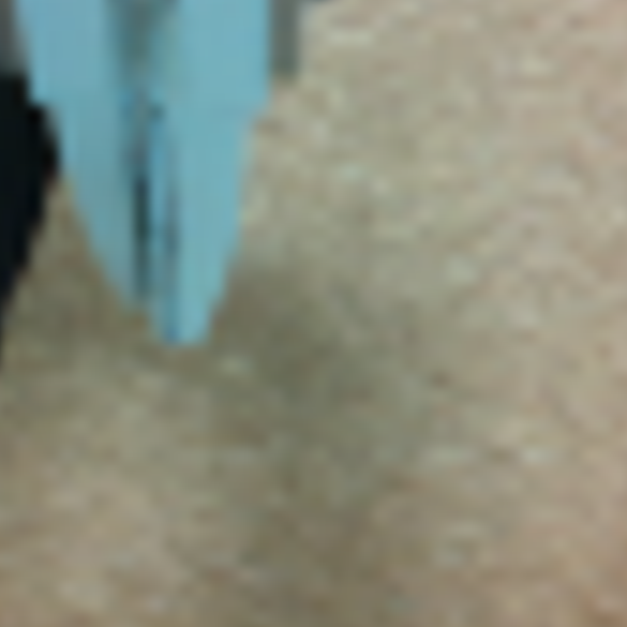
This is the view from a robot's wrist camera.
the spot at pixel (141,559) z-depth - 30.6 cm.
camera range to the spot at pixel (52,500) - 31.5 cm.
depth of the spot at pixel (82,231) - 36.0 cm.
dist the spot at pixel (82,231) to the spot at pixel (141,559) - 8.8 cm.
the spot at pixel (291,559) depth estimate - 30.7 cm.
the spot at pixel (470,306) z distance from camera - 34.6 cm.
